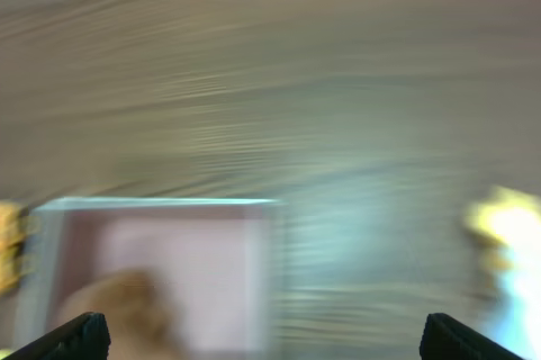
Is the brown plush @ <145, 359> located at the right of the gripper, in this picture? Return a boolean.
false
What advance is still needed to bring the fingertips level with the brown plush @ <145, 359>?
Around 0.144 m to go.
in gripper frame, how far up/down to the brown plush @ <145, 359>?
The gripper should go 0.170 m down.
